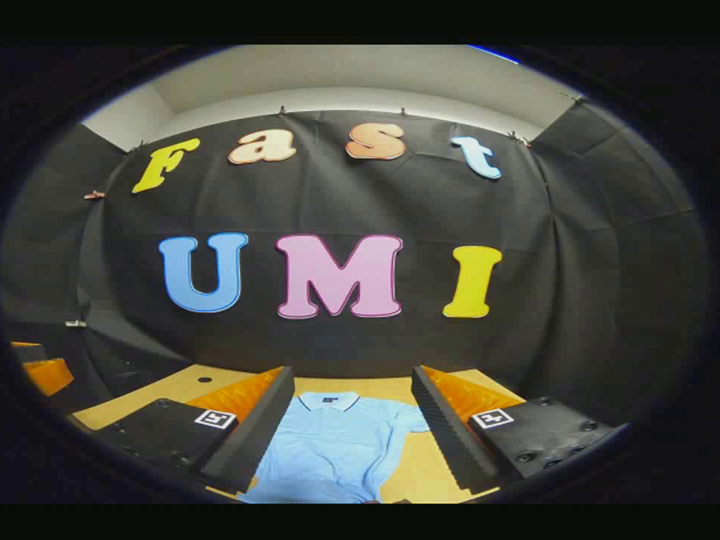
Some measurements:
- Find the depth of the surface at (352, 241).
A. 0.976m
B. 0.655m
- B
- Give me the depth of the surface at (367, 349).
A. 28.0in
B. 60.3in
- A
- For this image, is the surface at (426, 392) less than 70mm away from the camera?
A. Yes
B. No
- B
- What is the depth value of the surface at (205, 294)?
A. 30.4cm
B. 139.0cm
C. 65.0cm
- C
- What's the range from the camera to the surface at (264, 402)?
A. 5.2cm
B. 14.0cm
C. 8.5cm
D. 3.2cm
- C
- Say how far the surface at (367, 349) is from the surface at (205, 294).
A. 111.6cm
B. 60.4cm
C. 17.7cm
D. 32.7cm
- B
